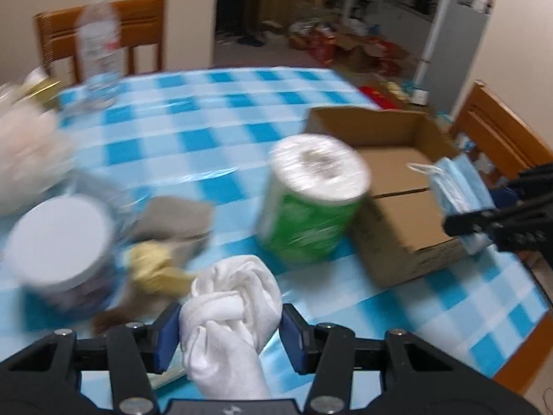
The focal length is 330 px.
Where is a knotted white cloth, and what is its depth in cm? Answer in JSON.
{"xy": [231, 307], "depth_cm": 13.3}
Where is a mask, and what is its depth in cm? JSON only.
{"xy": [454, 189], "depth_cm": 22.1}
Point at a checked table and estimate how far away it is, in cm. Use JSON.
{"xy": [166, 145], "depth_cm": 45.7}
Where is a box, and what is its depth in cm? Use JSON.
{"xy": [397, 185], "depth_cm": 43.3}
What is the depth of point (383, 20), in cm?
355.7
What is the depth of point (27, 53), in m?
1.51
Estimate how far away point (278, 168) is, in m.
0.29
